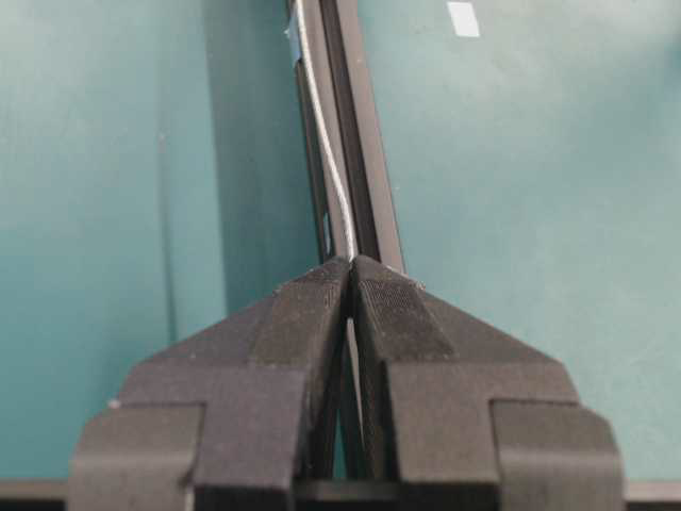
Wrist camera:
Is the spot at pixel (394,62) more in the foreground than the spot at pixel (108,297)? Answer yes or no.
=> No.
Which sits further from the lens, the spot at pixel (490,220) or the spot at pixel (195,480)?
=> The spot at pixel (490,220).
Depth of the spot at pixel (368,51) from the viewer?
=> About 26.3 centimetres.
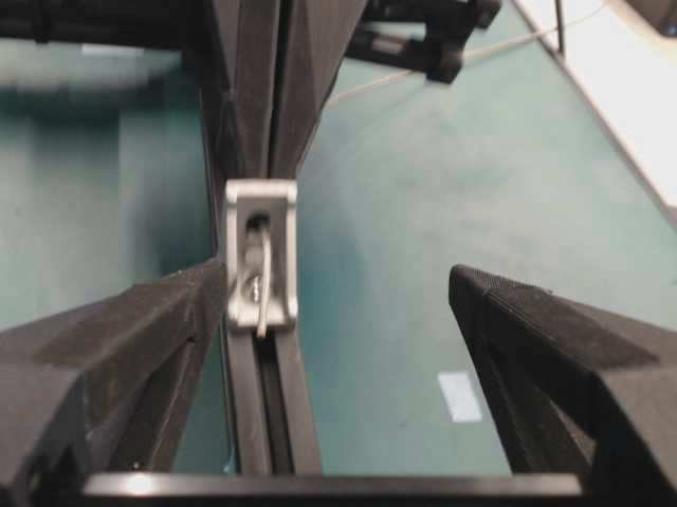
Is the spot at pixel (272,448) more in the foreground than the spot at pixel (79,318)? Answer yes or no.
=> No.
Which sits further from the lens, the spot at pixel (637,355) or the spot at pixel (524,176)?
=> The spot at pixel (524,176).
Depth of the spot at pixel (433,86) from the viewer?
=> About 35.1 centimetres.
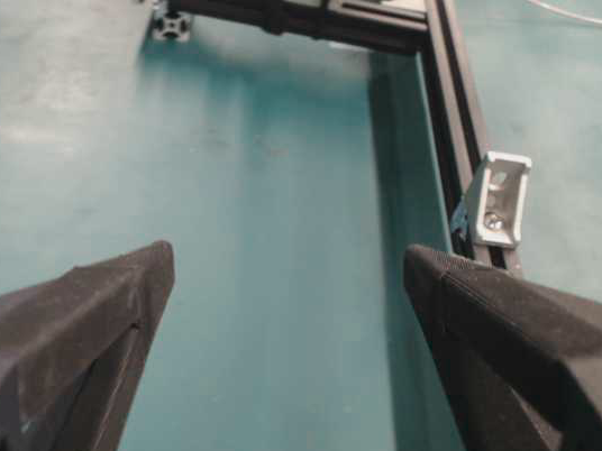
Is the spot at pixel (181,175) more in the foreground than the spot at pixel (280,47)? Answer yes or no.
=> Yes.
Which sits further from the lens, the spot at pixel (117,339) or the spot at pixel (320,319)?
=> The spot at pixel (320,319).
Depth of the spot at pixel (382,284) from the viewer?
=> About 31.7 centimetres.
